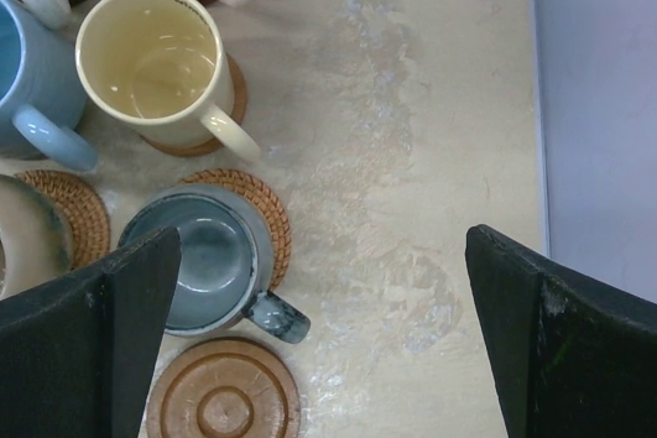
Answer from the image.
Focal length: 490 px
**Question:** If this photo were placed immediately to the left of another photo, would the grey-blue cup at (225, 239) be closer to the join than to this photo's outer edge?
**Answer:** no

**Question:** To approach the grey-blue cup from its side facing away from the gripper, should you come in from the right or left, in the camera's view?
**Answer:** left

